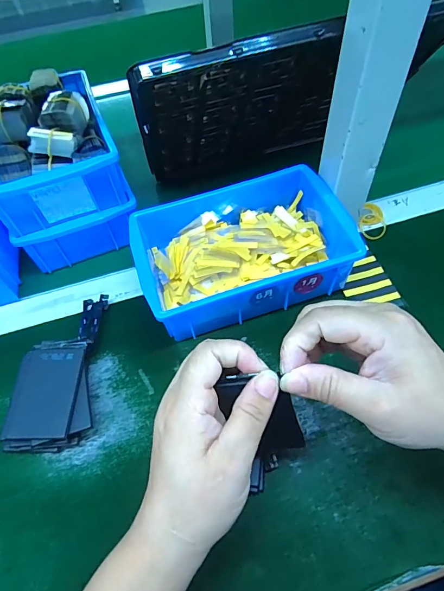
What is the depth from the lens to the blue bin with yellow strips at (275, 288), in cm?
38.6
